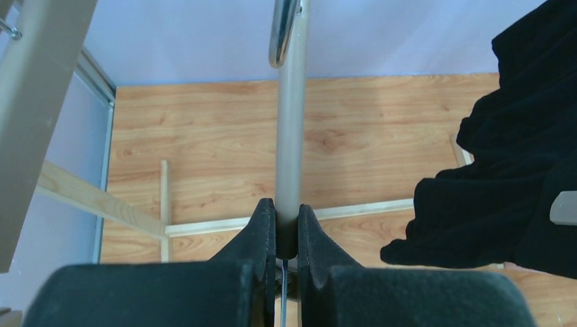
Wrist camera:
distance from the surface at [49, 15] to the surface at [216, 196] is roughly 483 mm
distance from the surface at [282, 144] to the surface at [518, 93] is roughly 333 mm
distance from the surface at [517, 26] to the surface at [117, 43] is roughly 604 mm
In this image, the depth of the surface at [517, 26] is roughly 373 mm.
